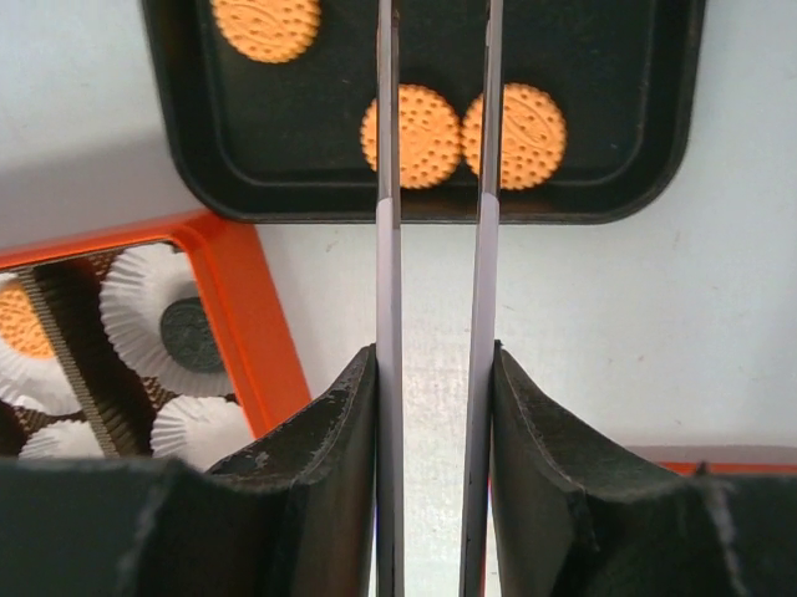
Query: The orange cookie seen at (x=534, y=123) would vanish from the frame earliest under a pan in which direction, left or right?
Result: Left.
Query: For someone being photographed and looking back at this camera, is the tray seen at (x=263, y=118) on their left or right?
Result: Right.
